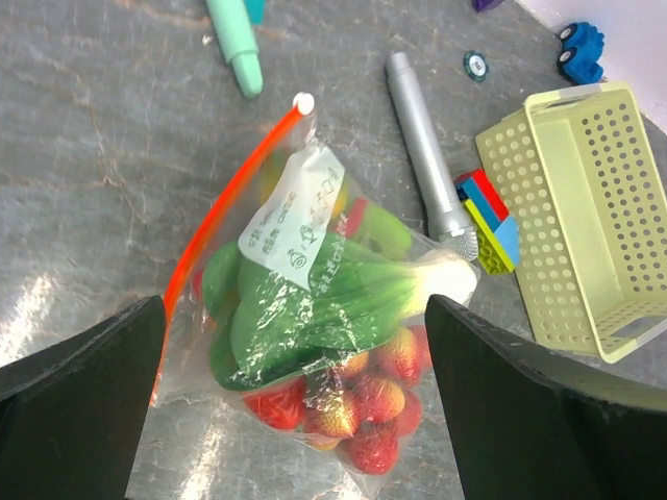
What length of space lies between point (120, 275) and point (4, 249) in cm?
8.2

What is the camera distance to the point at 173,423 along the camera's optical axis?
350mm

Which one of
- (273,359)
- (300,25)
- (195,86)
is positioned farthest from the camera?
(300,25)

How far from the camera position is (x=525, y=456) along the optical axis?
3.47 inches

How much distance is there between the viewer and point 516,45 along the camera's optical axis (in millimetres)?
622

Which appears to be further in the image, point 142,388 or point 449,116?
point 449,116

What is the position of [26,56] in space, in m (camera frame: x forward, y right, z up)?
(0.332, -0.239, 0.151)

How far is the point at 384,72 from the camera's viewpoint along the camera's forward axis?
1.651 feet

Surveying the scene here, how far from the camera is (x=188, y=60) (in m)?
0.395

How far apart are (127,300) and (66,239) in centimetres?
6.6

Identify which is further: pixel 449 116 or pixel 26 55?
pixel 449 116

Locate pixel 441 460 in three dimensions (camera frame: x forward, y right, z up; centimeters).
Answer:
(47.1, 11.0, -21.8)

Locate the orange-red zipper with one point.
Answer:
(222, 208)

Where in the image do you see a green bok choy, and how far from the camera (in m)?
(320, 302), 0.231 m

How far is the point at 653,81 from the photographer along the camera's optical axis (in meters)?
0.725

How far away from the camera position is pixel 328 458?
0.410 metres

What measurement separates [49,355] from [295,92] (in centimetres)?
39.7

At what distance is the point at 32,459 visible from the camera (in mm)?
72

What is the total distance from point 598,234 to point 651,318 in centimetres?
13.2
